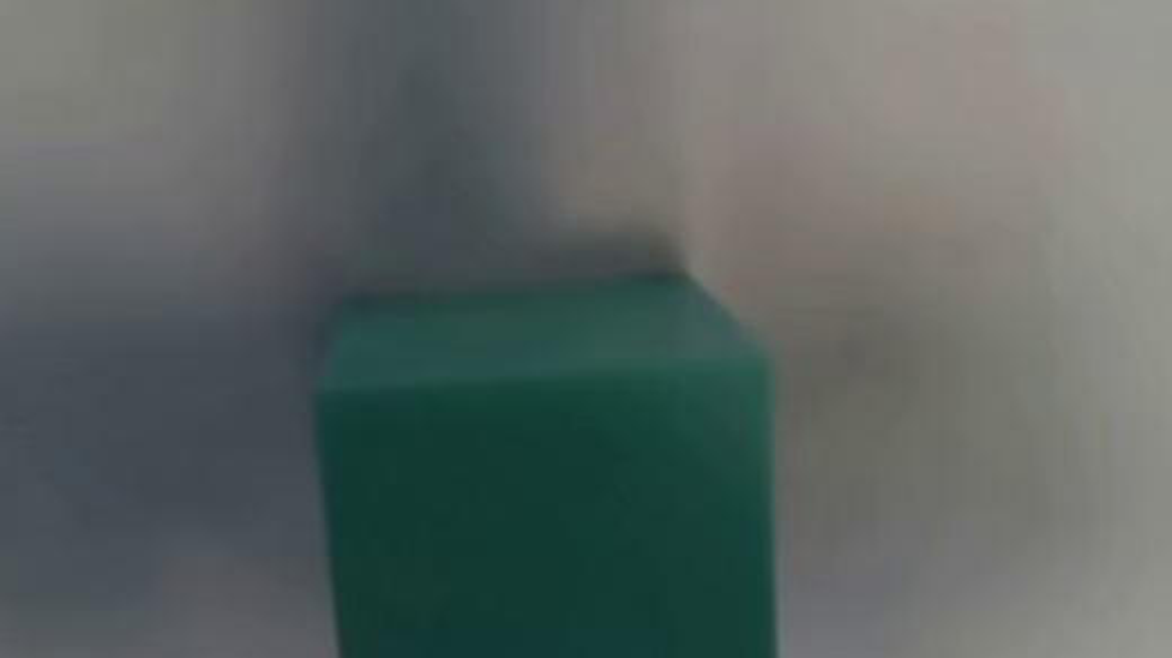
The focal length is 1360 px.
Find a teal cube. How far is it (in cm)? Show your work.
Position in the image: (548, 456)
Endpoints: (330, 552), (772, 515)
Span in pixels = sqrt((772 - 330)^2 + (552 - 515)^2) = 444 px
Actual span: about 3.9 cm
Distance = focal length * actual span / span in pixels = 1360 * 3.9 / 444 = 11.9 cm
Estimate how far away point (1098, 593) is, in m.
0.15
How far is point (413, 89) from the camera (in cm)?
13.3
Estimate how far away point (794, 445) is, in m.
0.14
